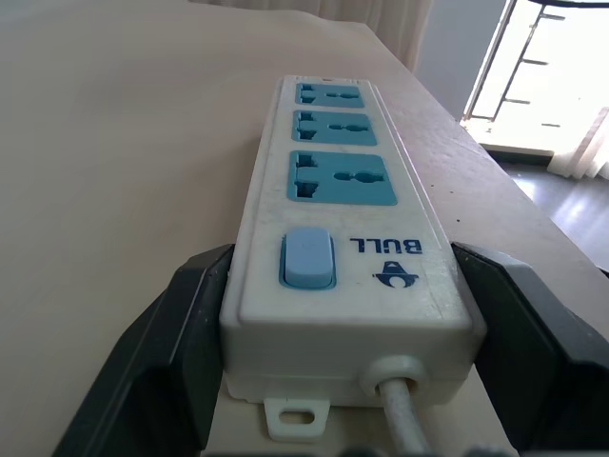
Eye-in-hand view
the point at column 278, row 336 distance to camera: 7.9cm.
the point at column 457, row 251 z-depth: 9.7cm.
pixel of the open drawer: Not in frame.
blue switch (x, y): column 307, row 258
